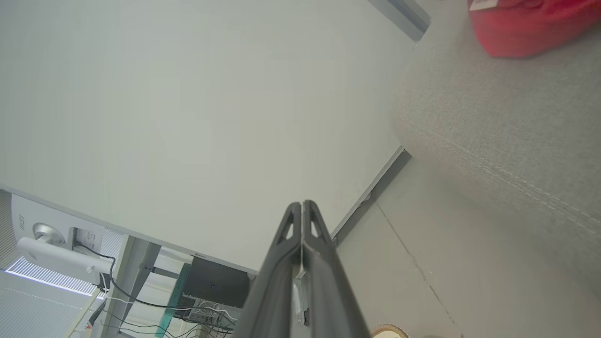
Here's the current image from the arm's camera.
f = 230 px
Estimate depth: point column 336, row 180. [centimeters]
approximately 78.1 cm
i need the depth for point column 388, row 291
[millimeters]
approximately 626 mm
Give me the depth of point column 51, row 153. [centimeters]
approximately 63.5 cm
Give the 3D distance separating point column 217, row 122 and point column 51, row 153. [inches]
approximately 19.2 in
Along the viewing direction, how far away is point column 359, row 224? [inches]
approximately 34.7 in
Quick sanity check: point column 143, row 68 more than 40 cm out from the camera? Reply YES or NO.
YES
